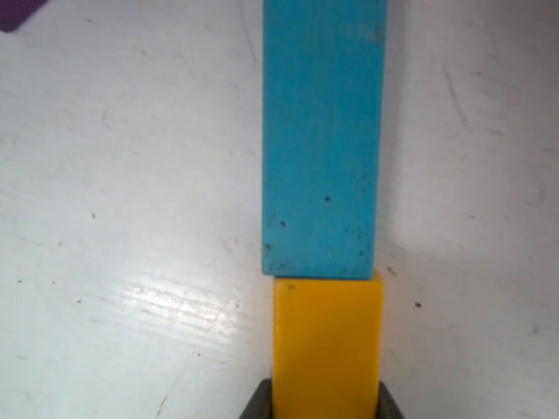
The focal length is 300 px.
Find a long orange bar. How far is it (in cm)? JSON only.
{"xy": [326, 329], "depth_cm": 7.8}
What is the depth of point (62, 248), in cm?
8.9
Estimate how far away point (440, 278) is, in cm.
9.3
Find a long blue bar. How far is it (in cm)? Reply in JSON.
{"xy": [322, 126], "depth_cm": 7.3}
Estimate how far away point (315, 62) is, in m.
0.072
